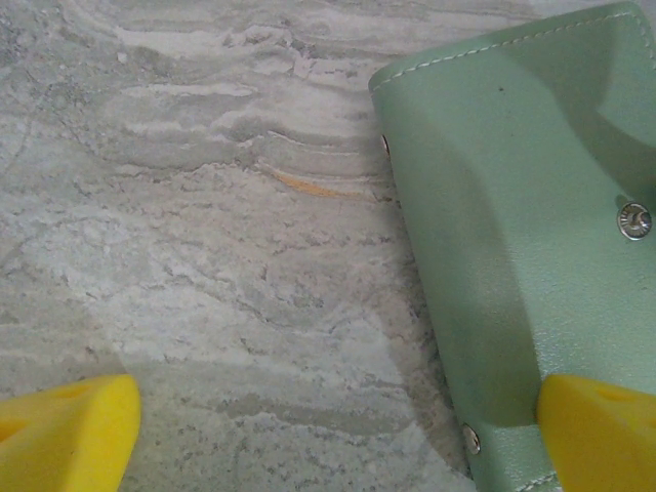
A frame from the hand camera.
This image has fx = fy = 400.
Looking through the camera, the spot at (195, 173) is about 103 mm away.
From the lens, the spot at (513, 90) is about 94 mm away.
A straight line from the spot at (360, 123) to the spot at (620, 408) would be 85 mm long.
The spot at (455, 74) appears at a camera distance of 95 mm.
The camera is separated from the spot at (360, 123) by 109 mm.
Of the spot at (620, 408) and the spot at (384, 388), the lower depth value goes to the spot at (620, 408).
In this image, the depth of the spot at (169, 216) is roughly 101 mm.
